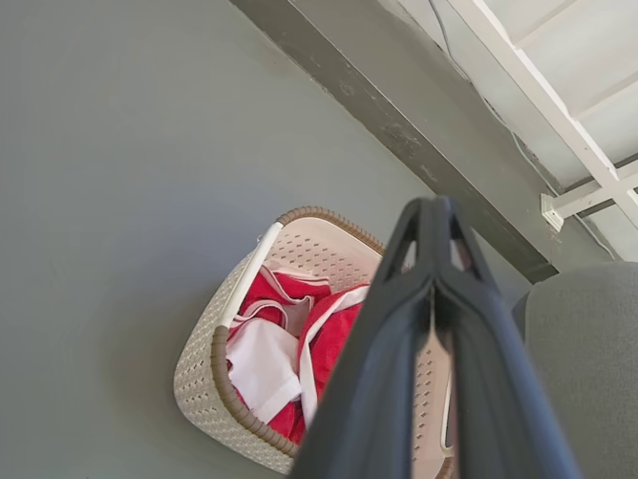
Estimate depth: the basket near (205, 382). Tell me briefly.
Its depth is about 408 mm.
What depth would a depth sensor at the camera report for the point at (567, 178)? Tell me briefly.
Approximately 1077 mm.
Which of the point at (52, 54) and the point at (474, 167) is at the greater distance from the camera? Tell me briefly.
The point at (474, 167).
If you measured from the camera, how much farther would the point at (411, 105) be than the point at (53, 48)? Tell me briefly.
My estimate is 270 mm.
